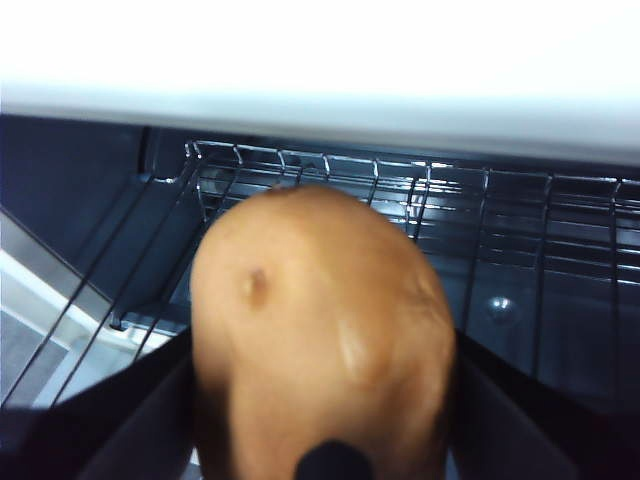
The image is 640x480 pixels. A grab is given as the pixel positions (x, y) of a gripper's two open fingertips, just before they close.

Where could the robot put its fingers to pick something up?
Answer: [[507, 302], [567, 312]]

